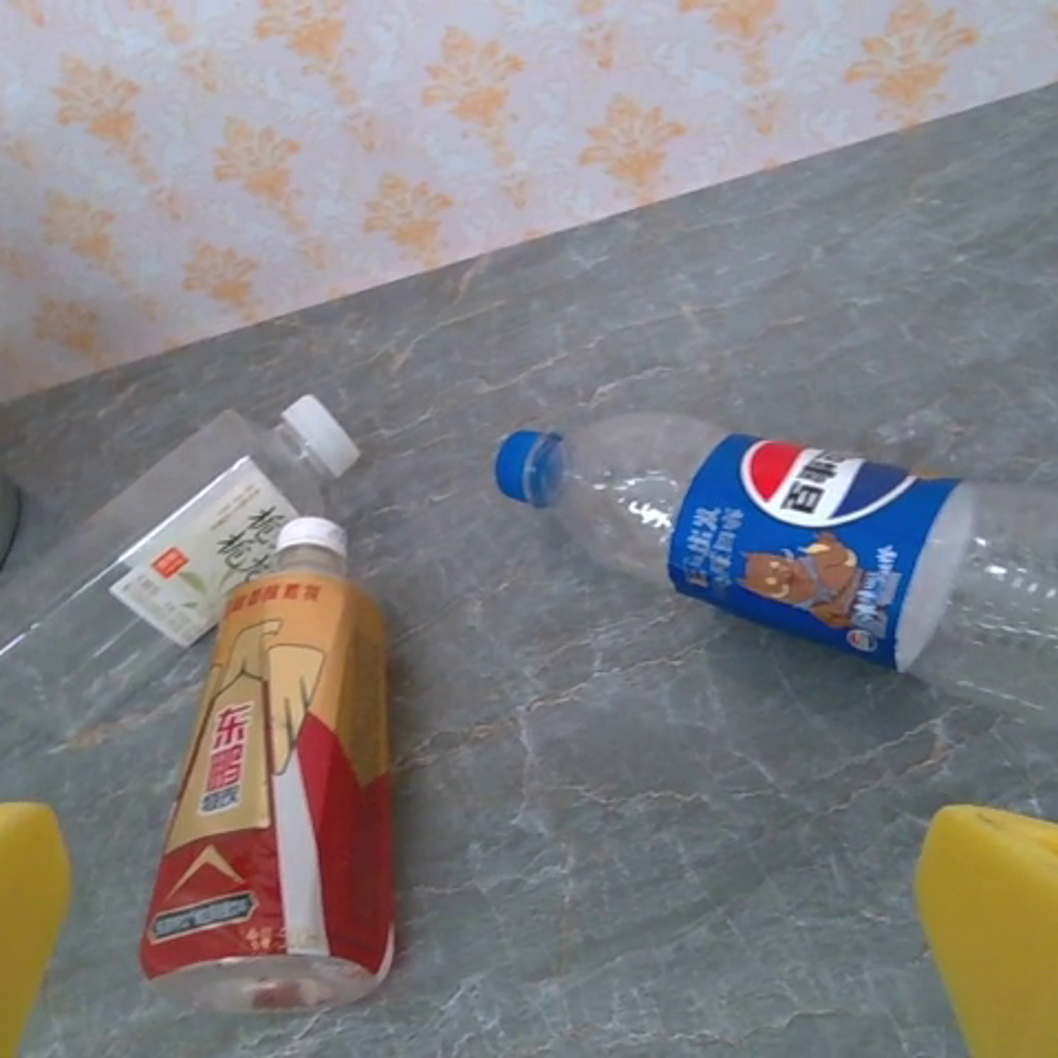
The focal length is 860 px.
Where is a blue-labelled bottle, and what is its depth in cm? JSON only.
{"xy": [1017, 596], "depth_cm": 22.9}
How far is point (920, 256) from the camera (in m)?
0.39
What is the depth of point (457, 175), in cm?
50.8
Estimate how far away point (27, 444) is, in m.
0.62
